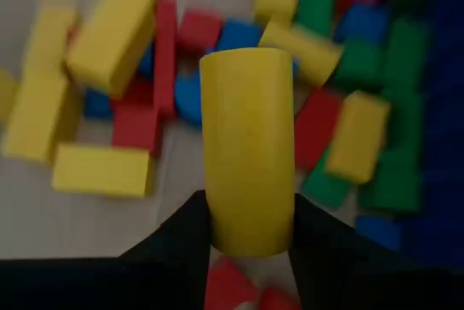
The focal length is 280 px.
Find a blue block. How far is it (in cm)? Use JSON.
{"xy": [364, 22], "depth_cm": 21.9}
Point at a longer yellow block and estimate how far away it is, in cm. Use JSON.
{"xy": [116, 34], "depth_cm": 16.9}
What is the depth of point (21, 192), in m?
0.203
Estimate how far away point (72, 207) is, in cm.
20.4
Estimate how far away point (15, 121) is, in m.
0.181
